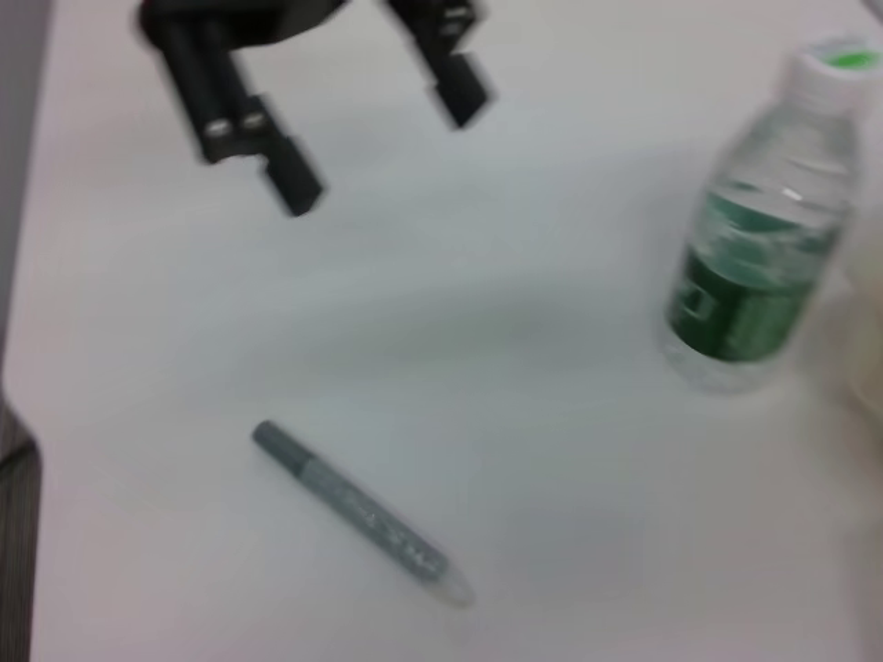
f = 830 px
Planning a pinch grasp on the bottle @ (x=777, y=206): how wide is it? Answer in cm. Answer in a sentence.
The breadth of the bottle @ (x=777, y=206) is about 5.6 centimeters.
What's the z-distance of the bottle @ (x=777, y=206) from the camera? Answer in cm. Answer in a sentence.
From the viewpoint of this photo, the bottle @ (x=777, y=206) is 32.4 centimeters away.
